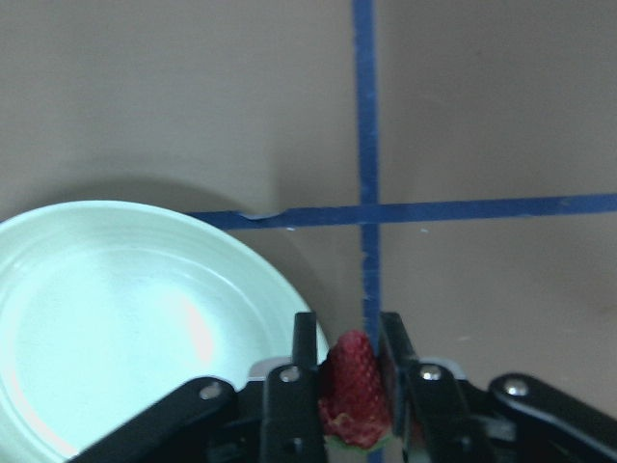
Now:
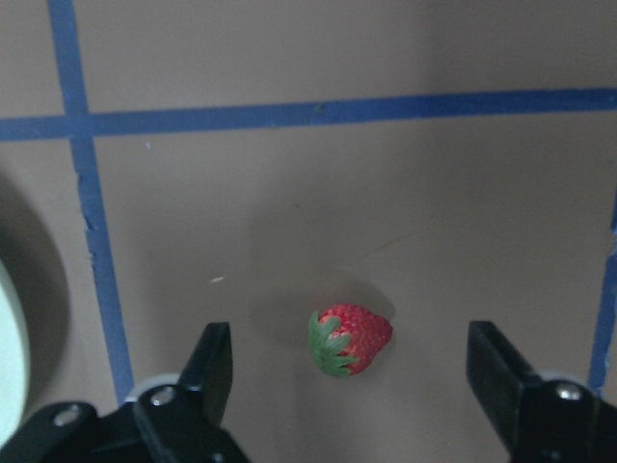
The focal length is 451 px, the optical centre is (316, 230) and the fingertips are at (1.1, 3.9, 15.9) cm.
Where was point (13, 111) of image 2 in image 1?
[319, 202]
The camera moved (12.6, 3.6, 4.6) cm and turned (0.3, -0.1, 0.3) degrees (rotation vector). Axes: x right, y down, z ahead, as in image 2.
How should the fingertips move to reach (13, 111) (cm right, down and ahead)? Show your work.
Same point in image 1: (319, 202)
Lens distortion: small
Without the rotation = (319, 202) rotated by (-0.3, 0.1, -0.3) degrees = (320, 204)
Parallax in x = 320 − 13 = 307 px
Pixels from centre = 320 − 316 = 4 px
Depth = (focal length × move right − pixels from centre × move ahead) ÷ parallax = (451 × 12.6 − 4 × 4.6) ÷ 307 = (5682.6 − 18.4) ÷ 307 = 5664.2 ÷ 307 = 18.5 cm
Right of the camera = (x − centre x) × depth ÷ focal length = (13 − 316) × 18.5 ÷ 451 = -12.4 cm
Down from the camera = (y − centre y) × depth ÷ focal length = (111 − 230) × 18.5 ÷ 451 = -4.9 cm
From the fingertips = (right, down, depth) − fingertips = (-12.4, -4.9, 18.5) − (1.1, 3.9, 15.9) = (-13.5, -8.8, 2.6) cm
If I closed now, would that point be between the fingertips? no
